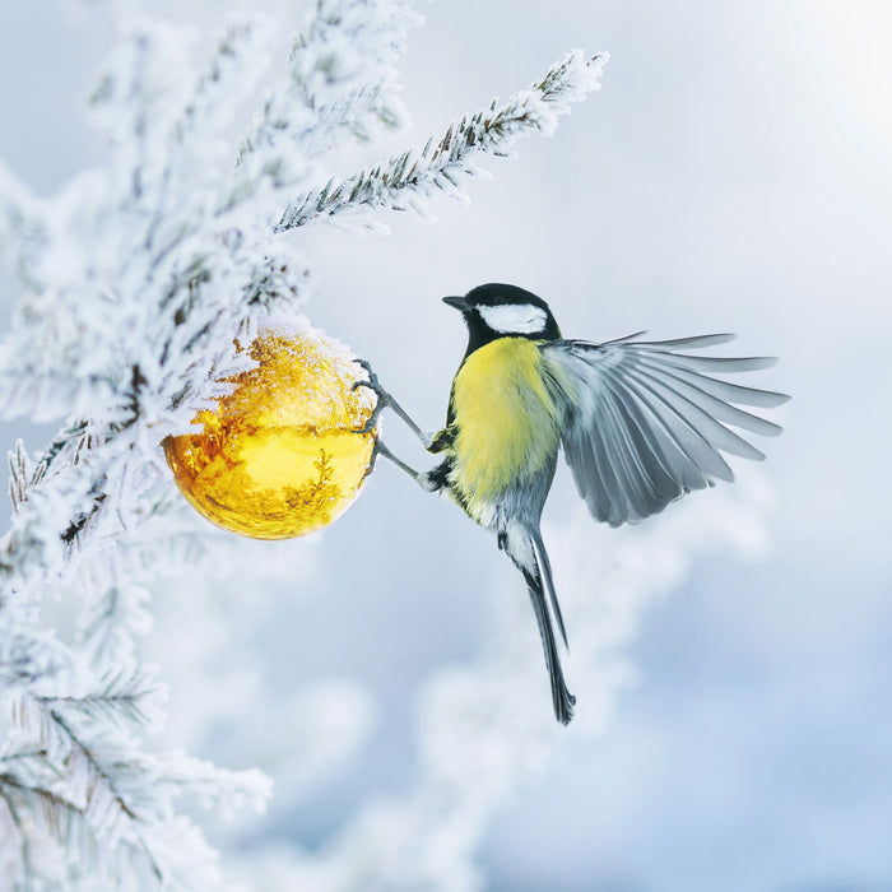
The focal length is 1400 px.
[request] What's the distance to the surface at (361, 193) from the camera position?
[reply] 39 cm
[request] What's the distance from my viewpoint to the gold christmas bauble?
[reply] 39 cm
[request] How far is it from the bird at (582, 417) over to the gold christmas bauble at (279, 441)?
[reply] 13 cm
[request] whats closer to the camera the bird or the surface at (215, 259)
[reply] the surface at (215, 259)
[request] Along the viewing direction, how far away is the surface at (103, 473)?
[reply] 37 cm
